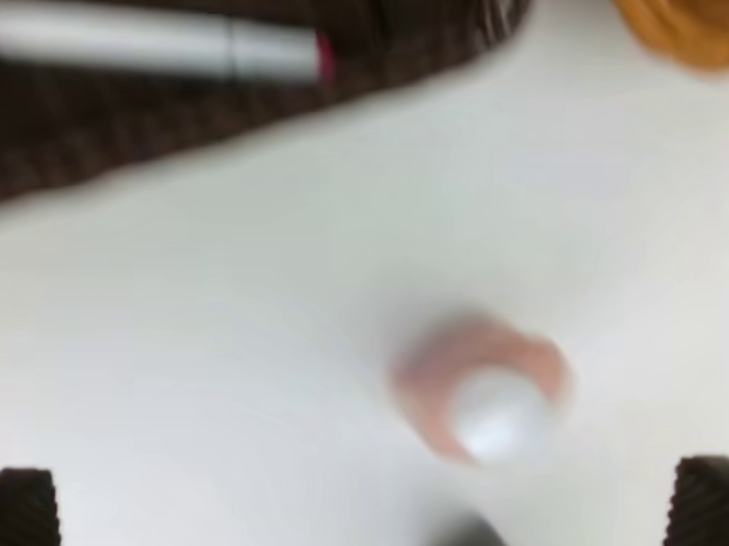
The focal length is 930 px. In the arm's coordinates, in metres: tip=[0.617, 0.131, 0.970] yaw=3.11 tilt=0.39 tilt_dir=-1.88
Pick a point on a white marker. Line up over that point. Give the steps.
White marker: at (39, 29)
Where the gripper would land: (276, 329)
Gap right in the picture ≈ -0.086 m
Gap up in the picture ≈ 0.111 m
Picture right, in the arm's axes = (cos(yaw), sin(yaw)) = (cos(3.11), sin(3.11)) = (-1.000, 0.032)
Picture up, in the arm's axes = (-sin(yaw), cos(yaw)) = (-0.032, -1.000)
Move = gap right × picture right + gap up × picture up = -0.086 × (-1.000, 0.032) + 0.111 × (-0.032, -1.000) = (0.082, -0.114) m
New position = tip + move = (0.617, 0.131) + (0.082, -0.114) = (0.699, 0.017) m
Distance to move = √(0.082² + (-0.114)²) = 0.140 m
Lined up before moving (within 0.02 m)? 0.140 ≥ 0.02, so no
